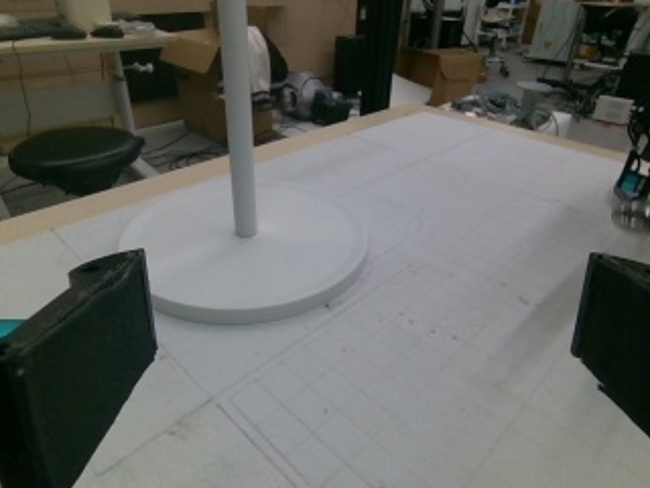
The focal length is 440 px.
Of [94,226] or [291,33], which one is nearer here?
[94,226]

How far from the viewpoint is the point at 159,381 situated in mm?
253

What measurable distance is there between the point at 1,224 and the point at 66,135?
894 millimetres

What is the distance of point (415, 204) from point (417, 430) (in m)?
0.268

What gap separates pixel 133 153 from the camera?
1.155 m

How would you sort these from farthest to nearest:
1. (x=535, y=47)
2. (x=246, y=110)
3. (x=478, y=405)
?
1. (x=535, y=47)
2. (x=246, y=110)
3. (x=478, y=405)

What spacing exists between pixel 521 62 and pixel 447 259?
500.2 centimetres

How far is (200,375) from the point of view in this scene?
0.846ft

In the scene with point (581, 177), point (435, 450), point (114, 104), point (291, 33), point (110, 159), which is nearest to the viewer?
point (435, 450)

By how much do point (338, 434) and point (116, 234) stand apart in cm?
27.2

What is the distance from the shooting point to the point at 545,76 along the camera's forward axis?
13.174 feet

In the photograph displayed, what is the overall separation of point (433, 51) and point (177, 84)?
4.943 ft

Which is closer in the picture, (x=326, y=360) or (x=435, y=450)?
(x=435, y=450)

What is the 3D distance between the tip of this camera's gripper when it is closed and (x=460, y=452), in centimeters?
15.7

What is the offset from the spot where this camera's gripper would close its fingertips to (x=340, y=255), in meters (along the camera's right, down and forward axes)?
(0.004, 0.001, 0.238)

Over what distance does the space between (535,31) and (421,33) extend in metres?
1.743

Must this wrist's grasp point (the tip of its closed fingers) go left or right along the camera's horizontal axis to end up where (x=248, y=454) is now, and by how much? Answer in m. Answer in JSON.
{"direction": "left", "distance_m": 0.046}

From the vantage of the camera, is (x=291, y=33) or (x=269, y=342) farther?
(x=291, y=33)

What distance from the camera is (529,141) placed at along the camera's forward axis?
2.113 feet

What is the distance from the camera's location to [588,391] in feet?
0.845

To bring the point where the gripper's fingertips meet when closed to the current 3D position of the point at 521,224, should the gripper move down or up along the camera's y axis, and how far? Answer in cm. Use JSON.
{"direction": "up", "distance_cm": 2.6}

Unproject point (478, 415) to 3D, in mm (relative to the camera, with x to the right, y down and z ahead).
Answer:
(83, 94, 240)

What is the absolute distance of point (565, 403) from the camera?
0.249 m

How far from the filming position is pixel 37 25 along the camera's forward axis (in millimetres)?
1435

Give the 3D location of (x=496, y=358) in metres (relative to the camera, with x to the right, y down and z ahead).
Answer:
(0.107, 0.072, 0.277)

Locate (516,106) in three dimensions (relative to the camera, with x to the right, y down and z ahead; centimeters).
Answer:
(99.1, -70.9, 228.2)

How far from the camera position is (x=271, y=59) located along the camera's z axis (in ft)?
7.107
